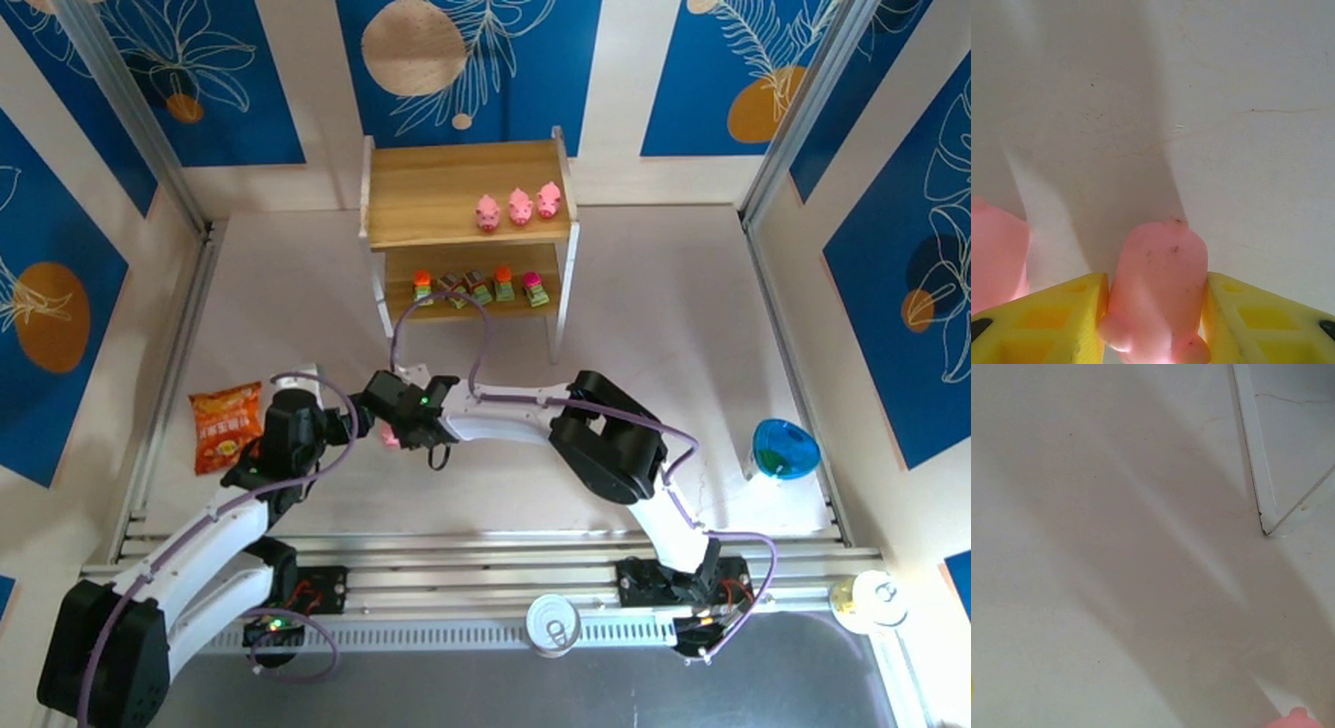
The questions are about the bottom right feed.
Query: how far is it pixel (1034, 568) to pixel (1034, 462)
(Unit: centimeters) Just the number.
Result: 6
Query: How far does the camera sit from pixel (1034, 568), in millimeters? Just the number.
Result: 177
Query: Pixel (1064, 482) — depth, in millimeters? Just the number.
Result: 202
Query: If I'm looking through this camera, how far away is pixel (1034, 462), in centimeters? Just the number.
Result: 20
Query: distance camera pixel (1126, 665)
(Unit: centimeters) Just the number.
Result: 17
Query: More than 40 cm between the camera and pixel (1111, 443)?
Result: no
